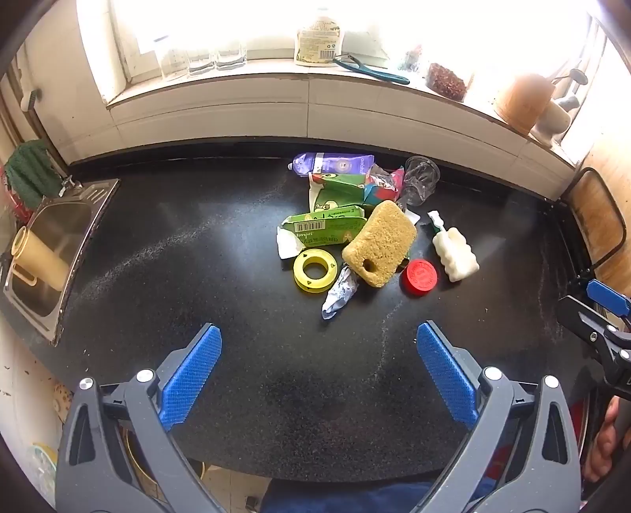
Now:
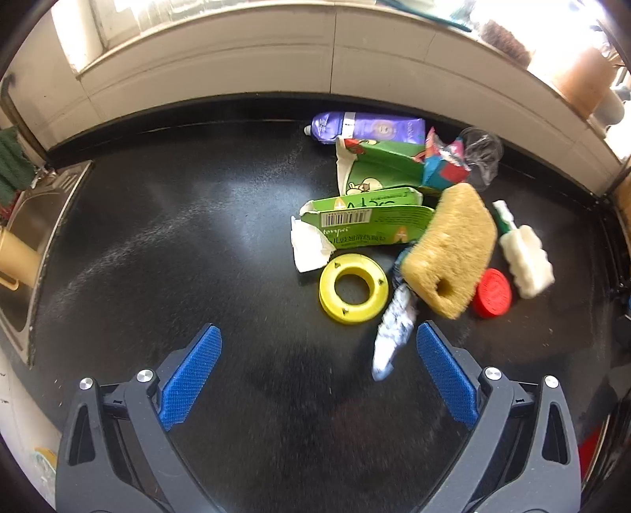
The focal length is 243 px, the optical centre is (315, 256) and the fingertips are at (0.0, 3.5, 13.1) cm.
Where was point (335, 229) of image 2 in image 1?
[304, 233]
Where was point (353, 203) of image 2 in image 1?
[316, 217]
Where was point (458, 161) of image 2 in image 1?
[389, 185]
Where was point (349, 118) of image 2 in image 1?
[319, 157]
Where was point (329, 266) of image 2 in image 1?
[299, 255]
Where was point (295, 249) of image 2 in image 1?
[279, 246]
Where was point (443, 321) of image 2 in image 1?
[375, 290]
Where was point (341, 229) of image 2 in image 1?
[308, 233]
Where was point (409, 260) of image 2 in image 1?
[346, 249]
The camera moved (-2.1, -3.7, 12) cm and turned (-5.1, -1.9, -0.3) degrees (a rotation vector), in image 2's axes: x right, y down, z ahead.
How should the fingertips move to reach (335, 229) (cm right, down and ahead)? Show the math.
In image 1: (304, 233)
Lens distortion: small
Corrected for the turn = (304, 233) rotated by (5.1, 1.9, 0.3) degrees = (312, 211)
Disparity in x = 312 - 335 = -23 px
Pixels from centre = 312 - 315 = -3 px
Depth = (focal length * move right - pixels from centre * move ahead) / disparity = (243 * (-2.1) - (-3) * 12) / (-23) = (-510.3 - (-36)) / (-23) = -474.3 / (-23) = 20.6 cm
Right of the camera = (x - centre x) * depth / focal length = (335 - 315) * 20.6 / 243 = 1.7 cm
Down from the camera = (y - centre y) * depth / focal length = (229 - 256) * 20.6 / 243 = -2.3 cm
From the fingertips = (right, down, depth) - fingertips = (1.7, -2.3, 20.6) - (0.0, 3.5, 13.1) = (1.7, -5.8, 7.5) cm
Between the fingers? no
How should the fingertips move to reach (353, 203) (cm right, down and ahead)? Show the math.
In image 1: (316, 217)
Lens distortion: small
Corrected for the turn = (316, 217) rotated by (5.1, 1.9, 0.3) degrees = (324, 194)
Disparity in x = 324 - 353 = -29 px
Pixels from centre = 324 - 315 = 9 px
Depth = (focal length * move right - pixels from centre * move ahead) / disparity = (243 * (-2.1) - 9 * 12) / (-29) = (-510.3 - 108) / (-29) = -618.3 / (-29) = 21.3 cm
Right of the camera = (x - centre x) * depth / focal length = (353 - 315) * 21.3 / 243 = 3.3 cm
Down from the camera = (y - centre y) * depth / focal length = (203 - 256) * 21.3 / 243 = -4.6 cm
From the fingertips = (right, down, depth) - fingertips = (3.3, -4.6, 21.3) - (0.0, 3.5, 13.1) = (3.3, -8.1, 8.2) cm
Between the fingers? no
